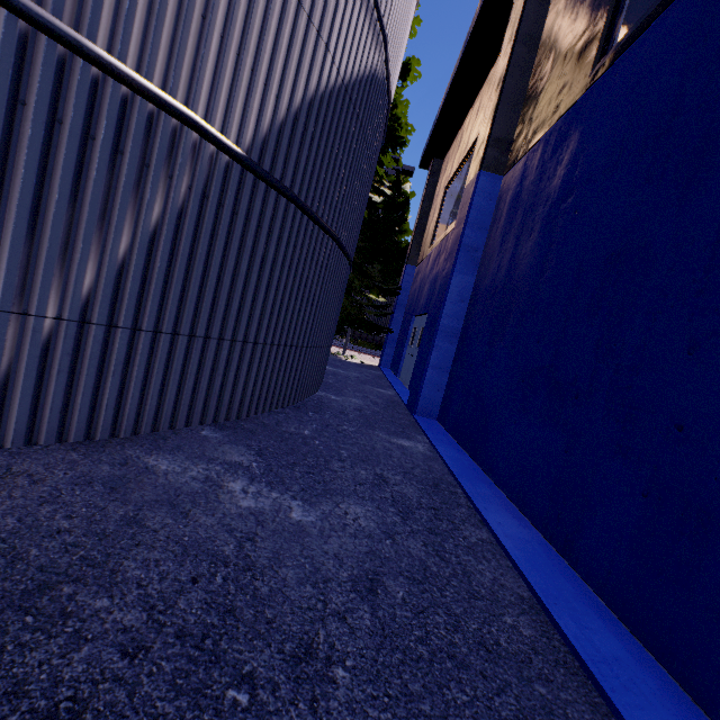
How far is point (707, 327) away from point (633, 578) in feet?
5.36

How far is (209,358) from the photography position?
385cm

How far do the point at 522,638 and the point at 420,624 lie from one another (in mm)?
608

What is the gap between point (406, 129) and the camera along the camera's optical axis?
47.0 feet

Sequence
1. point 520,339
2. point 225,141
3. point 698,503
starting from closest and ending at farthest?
1. point 698,503
2. point 225,141
3. point 520,339

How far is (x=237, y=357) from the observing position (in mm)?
4207

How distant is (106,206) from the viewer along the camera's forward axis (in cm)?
270

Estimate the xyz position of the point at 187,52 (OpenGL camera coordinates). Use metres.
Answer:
(-1.38, 2.46, -2.87)

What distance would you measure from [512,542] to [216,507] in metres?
2.37

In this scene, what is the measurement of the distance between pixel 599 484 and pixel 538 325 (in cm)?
205

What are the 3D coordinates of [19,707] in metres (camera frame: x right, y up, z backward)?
(-1.09, -1.11, -1.15)

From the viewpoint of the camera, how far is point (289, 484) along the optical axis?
10.2 ft

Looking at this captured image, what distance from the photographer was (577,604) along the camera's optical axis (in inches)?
93.2

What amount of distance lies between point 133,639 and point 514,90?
9.25 meters

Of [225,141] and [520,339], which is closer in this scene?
[225,141]

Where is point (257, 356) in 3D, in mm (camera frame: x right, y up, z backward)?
(-1286, 49, -4496)

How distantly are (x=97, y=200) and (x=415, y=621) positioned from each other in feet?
11.4

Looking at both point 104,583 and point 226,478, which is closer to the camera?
point 104,583

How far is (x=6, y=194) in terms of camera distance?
227 centimetres

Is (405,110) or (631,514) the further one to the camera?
(405,110)

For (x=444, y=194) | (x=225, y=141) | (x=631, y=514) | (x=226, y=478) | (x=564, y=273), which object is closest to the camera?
(x=631, y=514)

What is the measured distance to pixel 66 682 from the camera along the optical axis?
1250mm

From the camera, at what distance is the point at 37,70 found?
7.37ft
